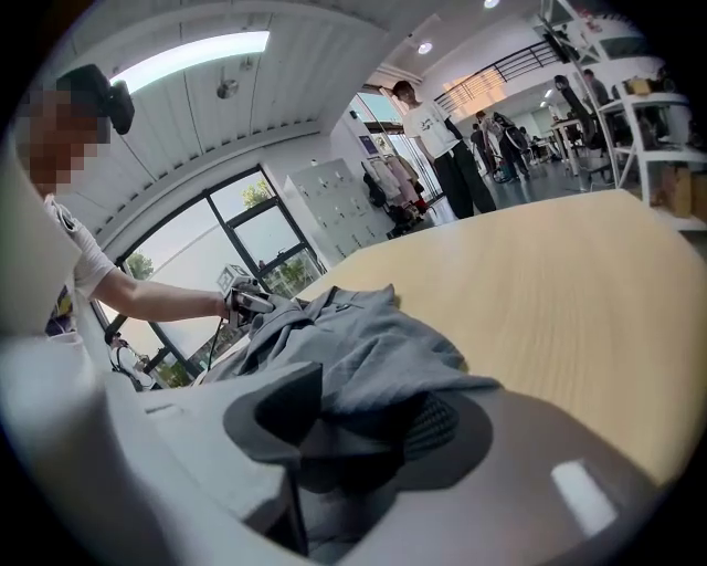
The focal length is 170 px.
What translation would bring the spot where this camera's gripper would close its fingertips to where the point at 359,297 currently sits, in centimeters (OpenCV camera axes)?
(1.6, -2.2, 21.9)

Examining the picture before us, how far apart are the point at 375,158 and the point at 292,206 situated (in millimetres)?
1860

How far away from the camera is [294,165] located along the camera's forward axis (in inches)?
86.19

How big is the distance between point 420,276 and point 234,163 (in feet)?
9.465

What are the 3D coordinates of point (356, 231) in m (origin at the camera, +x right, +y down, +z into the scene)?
(0.017, -0.697, 2.226)

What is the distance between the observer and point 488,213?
34.4 centimetres

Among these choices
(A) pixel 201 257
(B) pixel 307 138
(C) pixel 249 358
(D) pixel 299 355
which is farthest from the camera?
(B) pixel 307 138

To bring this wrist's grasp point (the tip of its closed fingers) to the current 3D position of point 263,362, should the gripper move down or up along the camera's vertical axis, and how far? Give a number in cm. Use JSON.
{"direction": "down", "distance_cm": 8.2}

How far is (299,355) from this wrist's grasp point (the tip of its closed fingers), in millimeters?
98

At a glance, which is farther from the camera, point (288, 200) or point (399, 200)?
point (399, 200)

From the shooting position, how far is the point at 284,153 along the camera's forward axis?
2104mm

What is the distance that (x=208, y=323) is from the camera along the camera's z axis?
1.965 meters

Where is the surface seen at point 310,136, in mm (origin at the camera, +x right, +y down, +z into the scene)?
(-769, -2548, 2304)

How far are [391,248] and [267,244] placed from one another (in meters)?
2.314

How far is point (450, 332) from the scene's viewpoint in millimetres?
152

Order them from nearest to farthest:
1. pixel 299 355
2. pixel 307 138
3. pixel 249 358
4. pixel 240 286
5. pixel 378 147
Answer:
1. pixel 299 355
2. pixel 249 358
3. pixel 240 286
4. pixel 307 138
5. pixel 378 147

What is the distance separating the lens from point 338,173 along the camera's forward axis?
209.4 centimetres

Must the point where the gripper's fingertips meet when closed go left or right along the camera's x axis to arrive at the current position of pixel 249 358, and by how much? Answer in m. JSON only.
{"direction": "left", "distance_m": 0.176}

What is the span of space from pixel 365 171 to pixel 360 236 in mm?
1514

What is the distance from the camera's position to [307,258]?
269.3 centimetres

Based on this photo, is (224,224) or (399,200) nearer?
(224,224)

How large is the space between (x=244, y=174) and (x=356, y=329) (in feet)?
10.171

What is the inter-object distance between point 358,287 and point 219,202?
2.778 meters

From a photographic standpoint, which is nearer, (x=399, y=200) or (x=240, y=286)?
(x=240, y=286)

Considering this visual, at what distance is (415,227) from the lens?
2921 mm

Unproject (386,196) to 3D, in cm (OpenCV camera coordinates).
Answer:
(54.3, -150.6, 269.2)

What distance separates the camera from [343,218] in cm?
212.7
